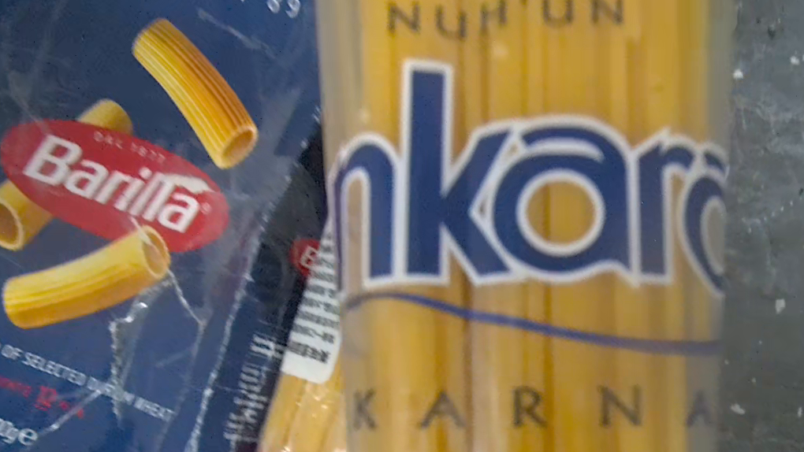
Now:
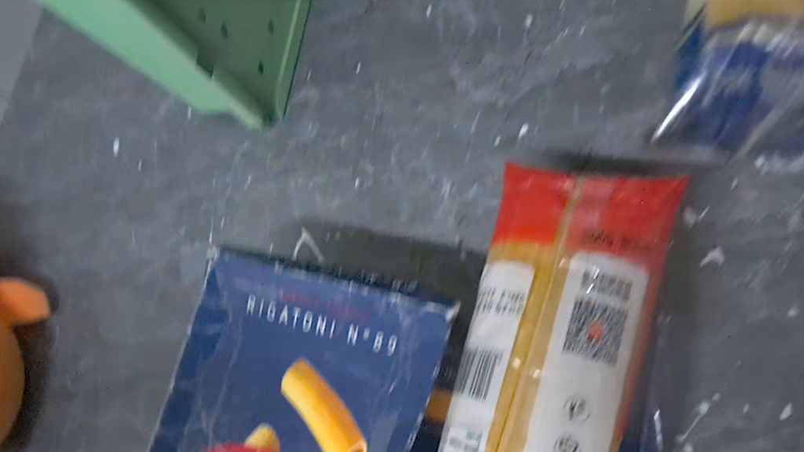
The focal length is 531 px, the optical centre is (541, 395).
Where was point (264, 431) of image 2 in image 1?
[108, 108]
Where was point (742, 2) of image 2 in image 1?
out of view
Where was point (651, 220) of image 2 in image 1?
out of view
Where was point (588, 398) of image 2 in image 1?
hidden
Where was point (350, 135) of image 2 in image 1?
out of view
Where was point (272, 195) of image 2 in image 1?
out of view
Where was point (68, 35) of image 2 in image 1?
out of view
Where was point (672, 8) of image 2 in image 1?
out of view
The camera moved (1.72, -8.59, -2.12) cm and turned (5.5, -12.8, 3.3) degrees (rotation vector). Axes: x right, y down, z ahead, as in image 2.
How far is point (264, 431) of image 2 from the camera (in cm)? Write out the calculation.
Same point in image 1: (108, 108)
Lens distortion: small, but non-square pixels can throw off triangulation
Depth ≈ 25.1 cm
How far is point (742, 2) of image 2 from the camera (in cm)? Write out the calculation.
Same point in image 1: out of view, so can't triangulate
Depth ≈ 12.2 cm
